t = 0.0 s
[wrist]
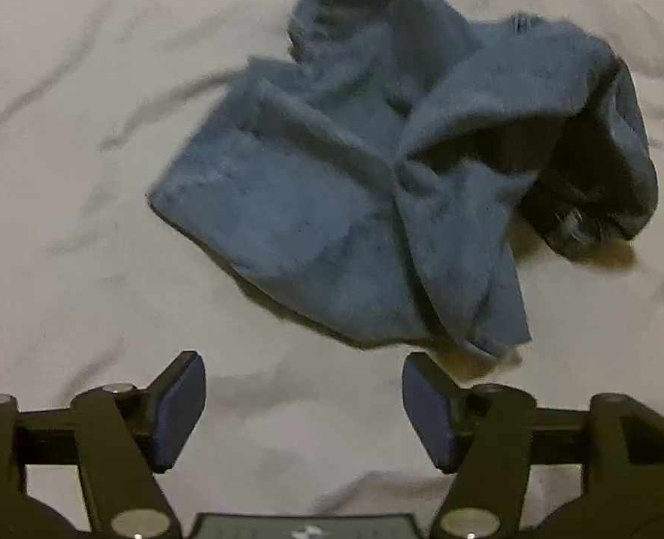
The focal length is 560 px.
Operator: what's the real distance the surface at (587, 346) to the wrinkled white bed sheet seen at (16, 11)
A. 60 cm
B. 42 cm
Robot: A.
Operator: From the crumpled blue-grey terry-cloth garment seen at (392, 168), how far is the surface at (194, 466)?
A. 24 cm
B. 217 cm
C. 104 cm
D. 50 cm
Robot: A.
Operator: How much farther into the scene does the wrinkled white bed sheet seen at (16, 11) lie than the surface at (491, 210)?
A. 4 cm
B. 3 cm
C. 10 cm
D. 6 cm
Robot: D.
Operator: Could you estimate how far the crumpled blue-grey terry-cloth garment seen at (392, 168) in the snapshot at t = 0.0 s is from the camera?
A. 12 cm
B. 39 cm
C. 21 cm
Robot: B.
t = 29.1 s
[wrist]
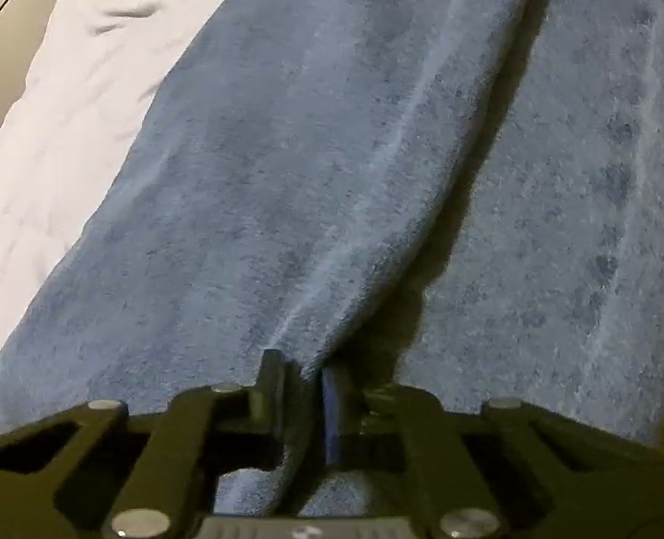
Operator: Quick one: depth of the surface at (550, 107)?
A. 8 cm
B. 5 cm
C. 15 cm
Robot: C.
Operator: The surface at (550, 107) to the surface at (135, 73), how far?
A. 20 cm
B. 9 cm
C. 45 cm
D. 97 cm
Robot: C.
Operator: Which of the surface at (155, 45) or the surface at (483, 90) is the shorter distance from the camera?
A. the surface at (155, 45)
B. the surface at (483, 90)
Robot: B.
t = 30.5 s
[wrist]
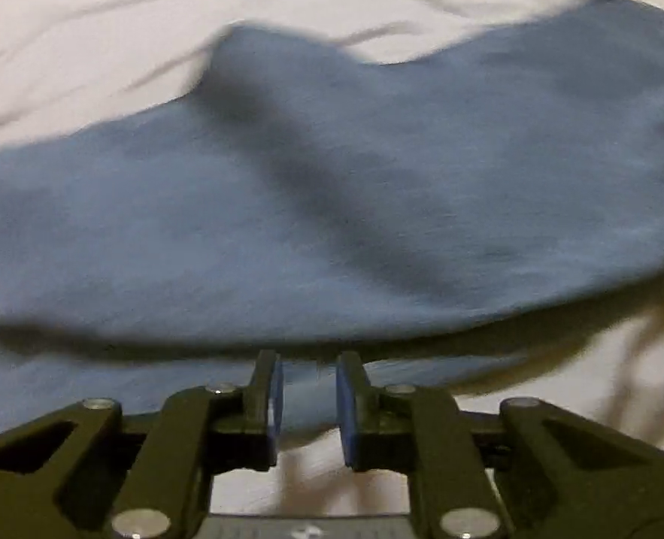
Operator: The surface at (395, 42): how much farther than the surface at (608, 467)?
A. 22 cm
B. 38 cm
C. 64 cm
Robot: B.
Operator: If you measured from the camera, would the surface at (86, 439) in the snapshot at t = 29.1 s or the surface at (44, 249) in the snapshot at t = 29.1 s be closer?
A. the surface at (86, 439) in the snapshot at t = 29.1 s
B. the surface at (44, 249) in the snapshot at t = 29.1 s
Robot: A.
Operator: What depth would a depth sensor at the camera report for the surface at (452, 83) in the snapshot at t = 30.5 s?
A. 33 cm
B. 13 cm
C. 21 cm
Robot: A.
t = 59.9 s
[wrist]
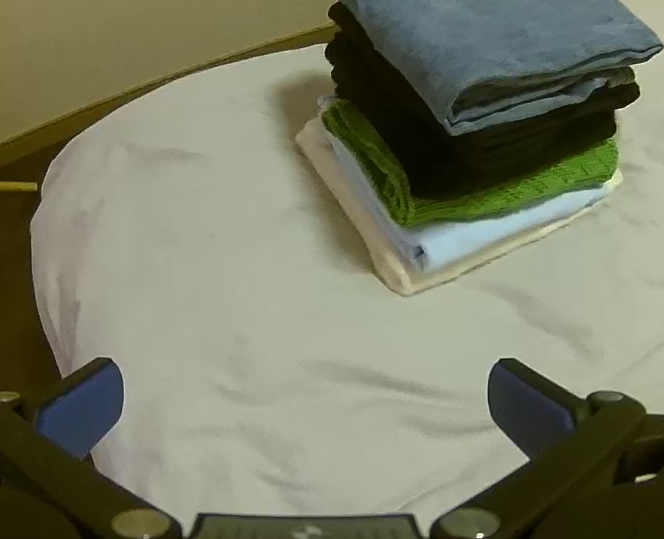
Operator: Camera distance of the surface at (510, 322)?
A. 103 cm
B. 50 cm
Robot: B.
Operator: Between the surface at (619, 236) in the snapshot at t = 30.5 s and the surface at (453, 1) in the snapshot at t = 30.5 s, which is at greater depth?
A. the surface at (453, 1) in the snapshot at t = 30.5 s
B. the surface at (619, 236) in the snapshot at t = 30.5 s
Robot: A.
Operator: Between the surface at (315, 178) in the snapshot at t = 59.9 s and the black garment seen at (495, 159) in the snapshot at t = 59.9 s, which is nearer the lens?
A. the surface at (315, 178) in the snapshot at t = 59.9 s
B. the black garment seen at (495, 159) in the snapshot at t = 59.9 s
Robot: B.
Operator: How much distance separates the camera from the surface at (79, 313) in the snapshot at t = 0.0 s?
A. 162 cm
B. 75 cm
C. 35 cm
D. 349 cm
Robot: C.
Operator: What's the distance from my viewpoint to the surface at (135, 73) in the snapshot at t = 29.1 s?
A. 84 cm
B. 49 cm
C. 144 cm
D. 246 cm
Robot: B.
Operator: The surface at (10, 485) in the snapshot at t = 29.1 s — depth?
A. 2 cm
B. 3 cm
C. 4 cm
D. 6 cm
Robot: D.
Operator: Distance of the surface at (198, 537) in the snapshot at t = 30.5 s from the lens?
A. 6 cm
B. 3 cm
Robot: A.
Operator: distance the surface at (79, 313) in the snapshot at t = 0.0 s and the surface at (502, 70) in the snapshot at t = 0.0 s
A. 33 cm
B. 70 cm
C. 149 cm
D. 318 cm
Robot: A.
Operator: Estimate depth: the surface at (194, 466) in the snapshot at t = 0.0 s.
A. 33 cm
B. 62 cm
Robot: A.
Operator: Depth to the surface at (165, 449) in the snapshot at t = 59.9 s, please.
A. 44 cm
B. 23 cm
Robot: A.
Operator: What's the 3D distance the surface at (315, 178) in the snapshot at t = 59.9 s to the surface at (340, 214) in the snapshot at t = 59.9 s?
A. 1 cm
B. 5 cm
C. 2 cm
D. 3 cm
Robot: B.
